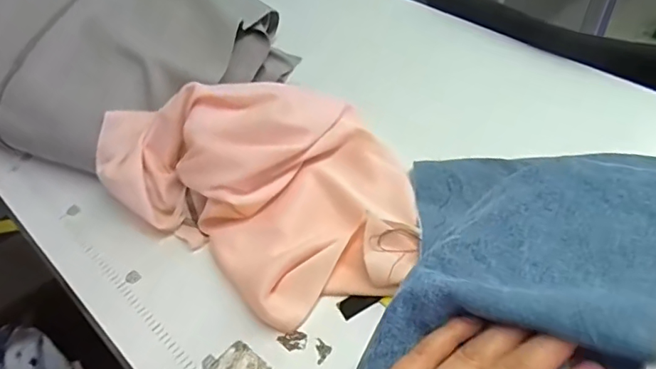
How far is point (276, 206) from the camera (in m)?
0.367
